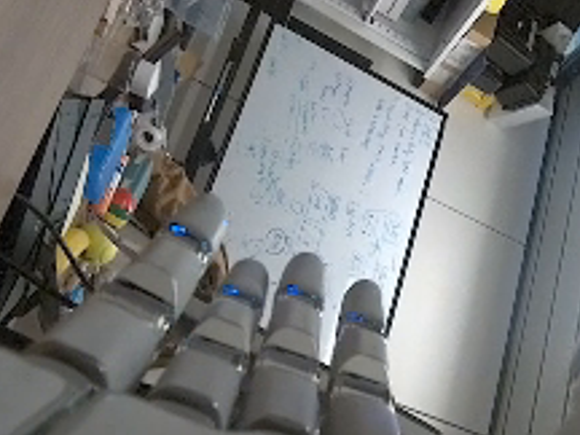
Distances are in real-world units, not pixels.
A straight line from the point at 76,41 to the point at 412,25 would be 2.13 meters long.
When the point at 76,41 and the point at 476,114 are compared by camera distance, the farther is the point at 476,114.
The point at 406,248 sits 2.20 meters from the camera.
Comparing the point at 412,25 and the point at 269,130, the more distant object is the point at 412,25.
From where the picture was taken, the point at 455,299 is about 2.48 meters away.
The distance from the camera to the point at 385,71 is 2.45 meters.
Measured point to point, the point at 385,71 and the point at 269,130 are 0.61 meters apart.
